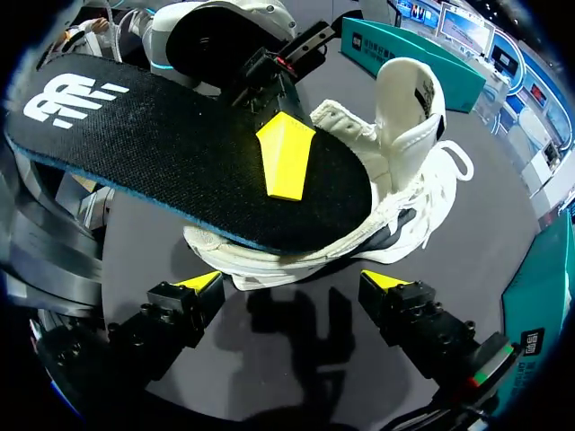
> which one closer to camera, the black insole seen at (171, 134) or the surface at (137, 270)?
The black insole seen at (171, 134) is the nearer one.
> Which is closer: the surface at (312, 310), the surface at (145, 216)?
Closer: the surface at (312, 310)
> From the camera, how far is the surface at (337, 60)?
Roughly 42.8 centimetres.
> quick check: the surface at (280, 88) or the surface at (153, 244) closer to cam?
The surface at (280, 88) is closest.
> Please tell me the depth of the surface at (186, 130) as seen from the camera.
6.4 centimetres, roughly.
